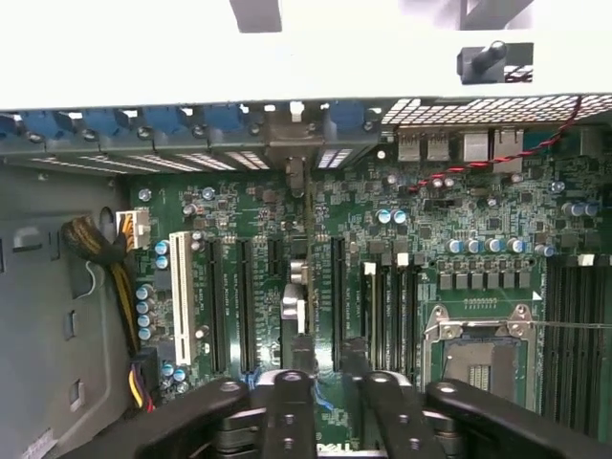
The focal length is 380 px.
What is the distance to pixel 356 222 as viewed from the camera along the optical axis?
0.249 metres

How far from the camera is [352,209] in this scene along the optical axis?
24.9 centimetres

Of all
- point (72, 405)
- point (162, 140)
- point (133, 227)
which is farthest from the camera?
point (133, 227)

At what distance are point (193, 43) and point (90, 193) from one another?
0.156 m

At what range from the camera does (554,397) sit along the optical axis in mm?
257

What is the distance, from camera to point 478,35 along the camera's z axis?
0.311 ft

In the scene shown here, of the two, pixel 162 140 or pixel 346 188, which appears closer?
pixel 162 140

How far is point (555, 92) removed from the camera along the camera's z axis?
0.096 meters

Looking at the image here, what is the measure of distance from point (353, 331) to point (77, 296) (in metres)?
0.167

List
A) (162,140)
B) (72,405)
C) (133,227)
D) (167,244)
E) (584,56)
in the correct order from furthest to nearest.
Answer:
(167,244) → (133,227) → (72,405) → (162,140) → (584,56)

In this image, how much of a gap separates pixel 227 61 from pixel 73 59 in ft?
0.128

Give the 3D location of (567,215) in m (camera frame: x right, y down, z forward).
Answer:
(0.175, -0.012, 0.248)

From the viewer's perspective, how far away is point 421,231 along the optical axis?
0.249 meters

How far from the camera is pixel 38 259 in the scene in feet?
0.569

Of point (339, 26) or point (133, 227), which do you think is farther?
point (339, 26)

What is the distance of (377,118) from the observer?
137 mm

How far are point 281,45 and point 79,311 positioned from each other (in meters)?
0.184

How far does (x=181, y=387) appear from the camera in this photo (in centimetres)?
25.6

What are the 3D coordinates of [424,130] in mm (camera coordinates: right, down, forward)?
(69, -60, 218)

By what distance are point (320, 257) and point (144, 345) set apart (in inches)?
5.27

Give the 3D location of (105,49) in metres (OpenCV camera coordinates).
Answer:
(-0.050, -0.047, 0.094)

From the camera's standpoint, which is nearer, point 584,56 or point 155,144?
point 584,56

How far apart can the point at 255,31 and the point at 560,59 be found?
0.683 ft
